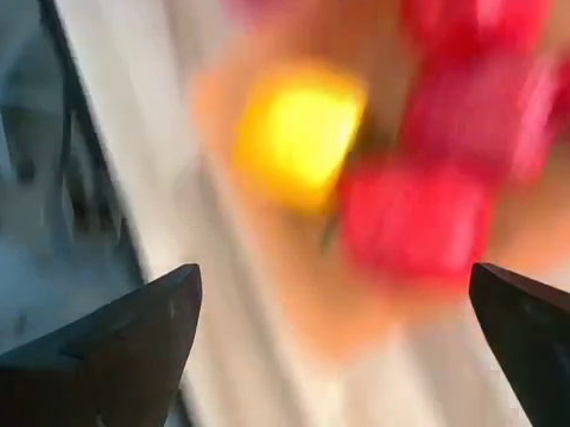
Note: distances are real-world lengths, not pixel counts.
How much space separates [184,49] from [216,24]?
0.036 m

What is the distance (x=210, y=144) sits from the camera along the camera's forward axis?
1.053 feet

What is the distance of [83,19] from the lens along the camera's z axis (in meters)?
0.395

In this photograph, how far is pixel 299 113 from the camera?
220 mm

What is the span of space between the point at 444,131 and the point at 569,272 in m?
0.115

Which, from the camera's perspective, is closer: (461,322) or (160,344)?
(160,344)

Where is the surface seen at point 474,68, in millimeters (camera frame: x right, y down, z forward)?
(95, -73, 186)

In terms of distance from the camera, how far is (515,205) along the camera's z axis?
0.224 m

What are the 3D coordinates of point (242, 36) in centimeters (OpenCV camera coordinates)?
(-3.4, -14.4, 31.3)

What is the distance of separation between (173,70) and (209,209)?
0.423 ft

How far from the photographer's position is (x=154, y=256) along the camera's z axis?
0.340 m

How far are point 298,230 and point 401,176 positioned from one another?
0.105m

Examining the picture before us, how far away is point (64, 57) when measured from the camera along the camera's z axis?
40.2cm

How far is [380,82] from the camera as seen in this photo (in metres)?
0.261

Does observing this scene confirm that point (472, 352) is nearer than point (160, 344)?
No

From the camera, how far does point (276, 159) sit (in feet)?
0.717

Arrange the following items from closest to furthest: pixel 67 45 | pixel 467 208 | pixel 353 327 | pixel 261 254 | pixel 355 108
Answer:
pixel 467 208 → pixel 355 108 → pixel 353 327 → pixel 261 254 → pixel 67 45

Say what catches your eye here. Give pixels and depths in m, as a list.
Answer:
- peppers [419,220]: 0.185 m
